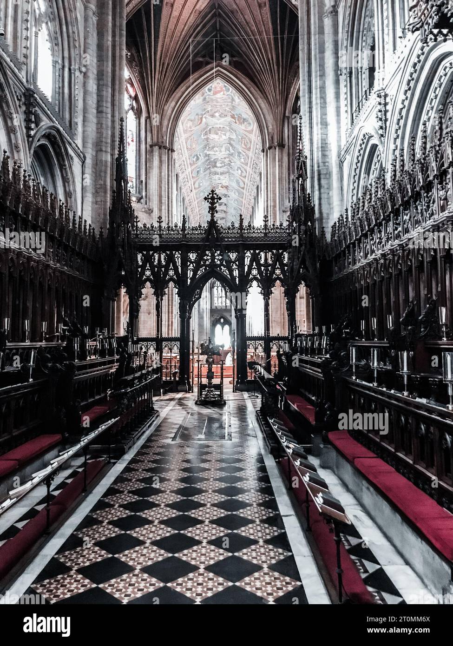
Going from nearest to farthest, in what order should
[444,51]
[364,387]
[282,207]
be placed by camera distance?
[364,387] < [444,51] < [282,207]

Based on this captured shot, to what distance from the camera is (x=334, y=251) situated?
1271cm

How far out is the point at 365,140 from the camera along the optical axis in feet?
39.0

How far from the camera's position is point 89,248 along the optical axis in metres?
12.4

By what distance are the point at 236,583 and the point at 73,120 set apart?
1466 cm

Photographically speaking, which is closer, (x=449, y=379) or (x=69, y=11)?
(x=449, y=379)

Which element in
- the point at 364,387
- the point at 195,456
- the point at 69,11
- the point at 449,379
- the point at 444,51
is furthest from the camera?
the point at 69,11

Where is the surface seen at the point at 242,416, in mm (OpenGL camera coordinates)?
(353, -2033, -9227)

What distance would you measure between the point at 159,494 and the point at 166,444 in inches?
89.1

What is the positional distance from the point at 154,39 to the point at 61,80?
13.1m

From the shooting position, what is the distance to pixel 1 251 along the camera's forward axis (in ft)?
26.2

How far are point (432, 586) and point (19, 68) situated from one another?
39.8 feet

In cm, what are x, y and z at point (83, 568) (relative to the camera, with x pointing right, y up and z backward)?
(-97, -167, -289)

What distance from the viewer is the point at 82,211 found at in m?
14.1

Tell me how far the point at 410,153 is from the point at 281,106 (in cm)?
1993

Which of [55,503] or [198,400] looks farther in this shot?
[198,400]

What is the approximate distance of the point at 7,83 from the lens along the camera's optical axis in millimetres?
9414

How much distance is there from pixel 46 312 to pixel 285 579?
28.9 feet

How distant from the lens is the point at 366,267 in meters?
10.1

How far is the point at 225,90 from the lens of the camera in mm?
29219

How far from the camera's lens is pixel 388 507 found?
325 centimetres

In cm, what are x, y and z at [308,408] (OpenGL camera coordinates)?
(136, -142, -704)

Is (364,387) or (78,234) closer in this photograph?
(364,387)
